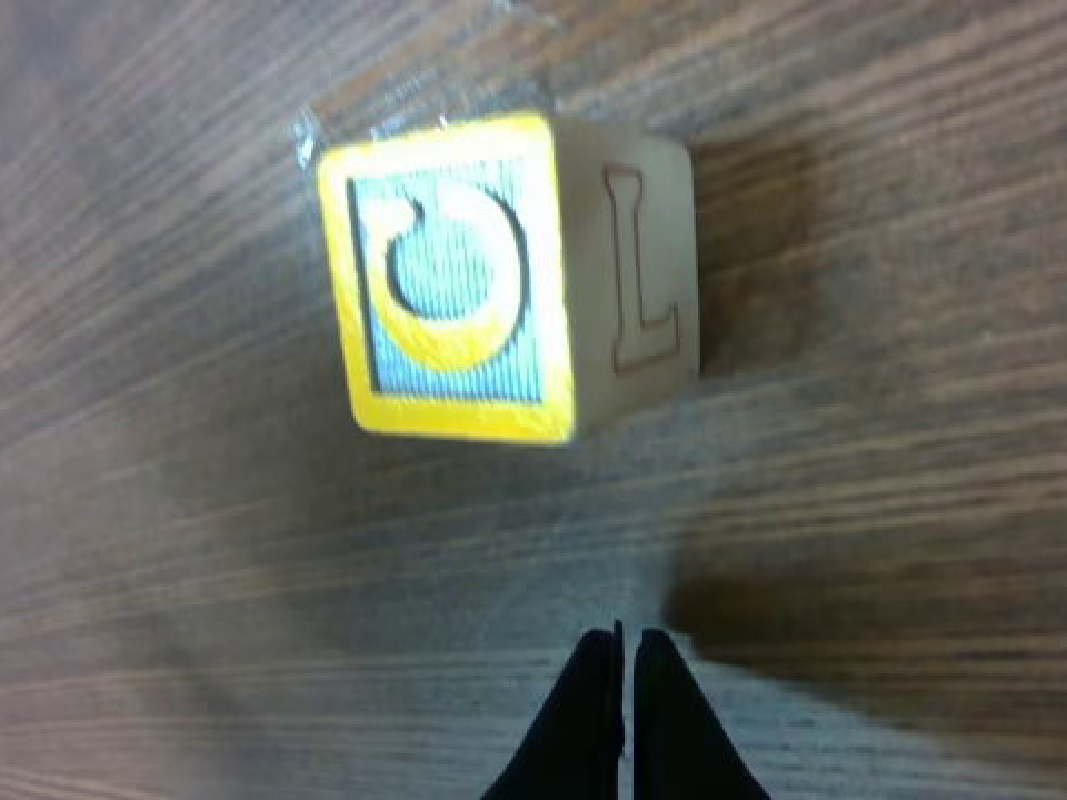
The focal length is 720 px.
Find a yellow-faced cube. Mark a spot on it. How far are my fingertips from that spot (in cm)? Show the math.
Where the fingertips would meet: at (624, 663), depth ≈ 9.5 cm
Yellow-faced cube: at (512, 243), depth ≈ 6.3 cm
Forward = object depth - fingertip depth = 6.3 - 9.5 = -3.2 cm
Right of the fingertips ≈ -1.0 cm
Down from the fingertips ≈ -4.8 cm
Total distance = √(forward² + right² + down²) = √((-3.2)² + (-1.0)² + (-4.8)²) = 5.9 cm
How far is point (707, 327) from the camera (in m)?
0.09
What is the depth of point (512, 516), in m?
0.11
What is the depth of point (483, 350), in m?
0.07
